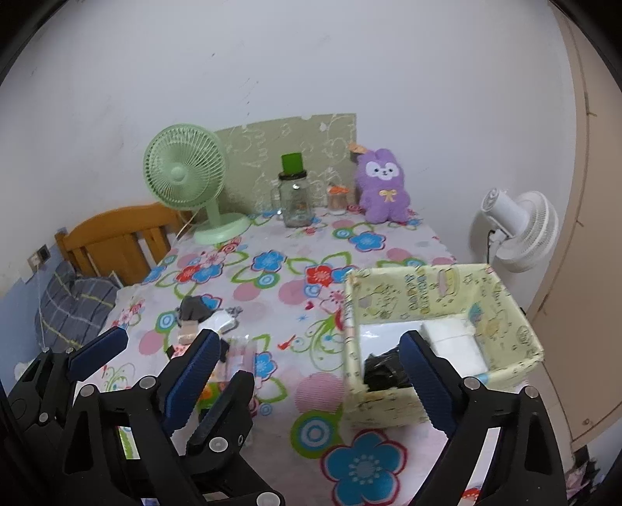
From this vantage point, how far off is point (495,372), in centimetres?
13.6
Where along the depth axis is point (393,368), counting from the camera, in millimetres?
199
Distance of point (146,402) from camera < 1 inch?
nope
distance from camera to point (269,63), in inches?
18.7
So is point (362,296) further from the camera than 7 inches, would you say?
yep
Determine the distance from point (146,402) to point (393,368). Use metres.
0.201
